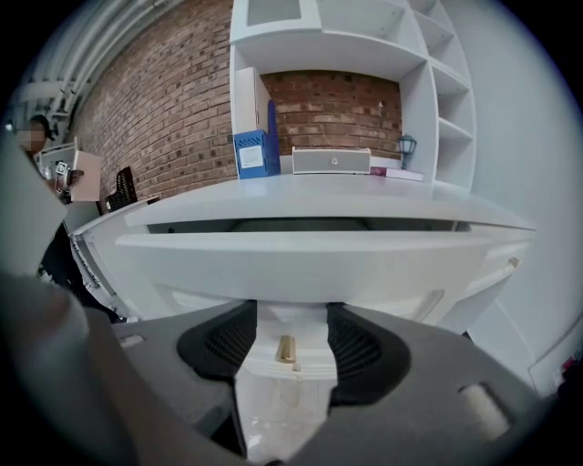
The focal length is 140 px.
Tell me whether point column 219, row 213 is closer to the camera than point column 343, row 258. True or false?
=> false
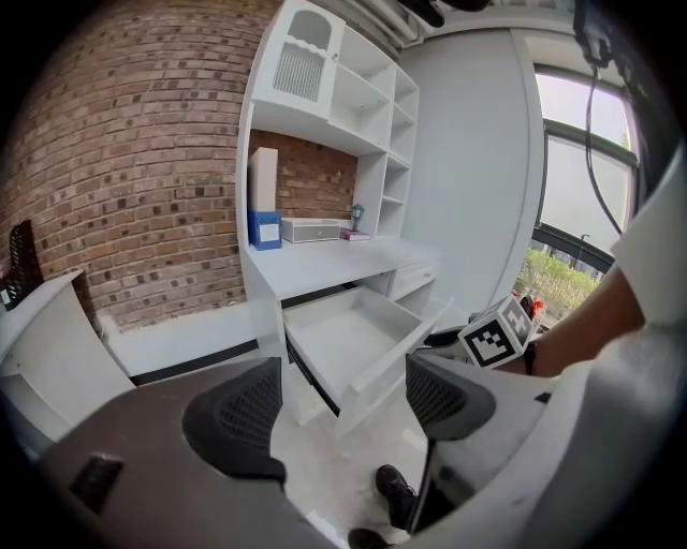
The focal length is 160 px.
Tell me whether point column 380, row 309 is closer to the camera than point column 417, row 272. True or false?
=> true
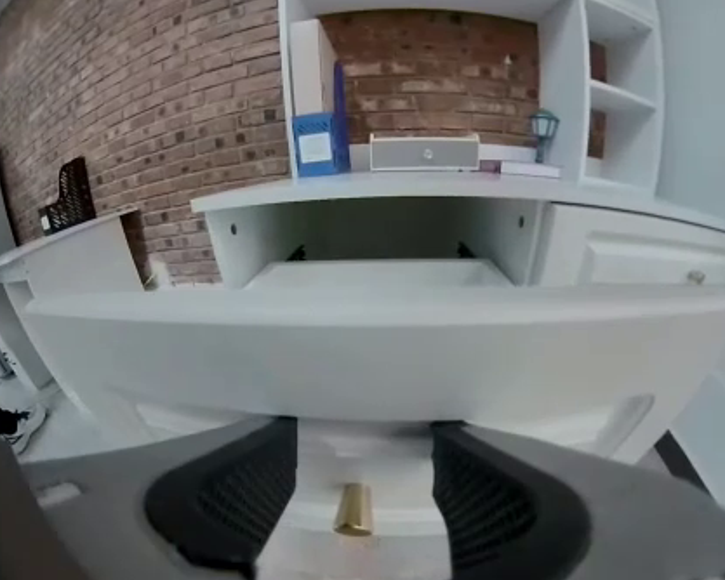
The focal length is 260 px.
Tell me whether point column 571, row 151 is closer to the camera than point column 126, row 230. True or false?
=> true
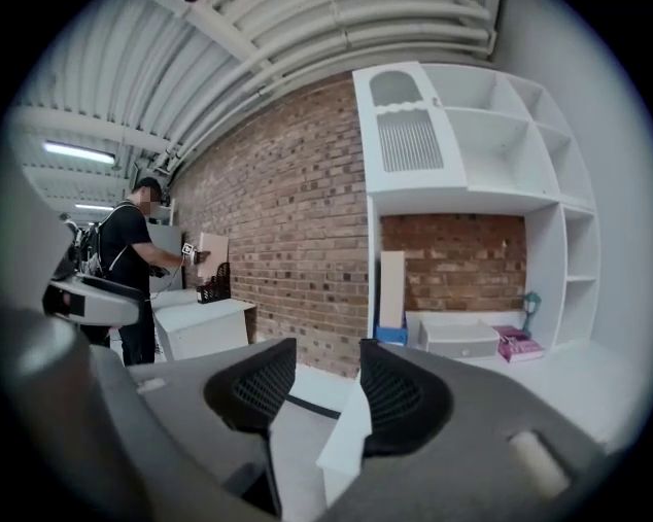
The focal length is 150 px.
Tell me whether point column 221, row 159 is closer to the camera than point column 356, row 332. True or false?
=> false
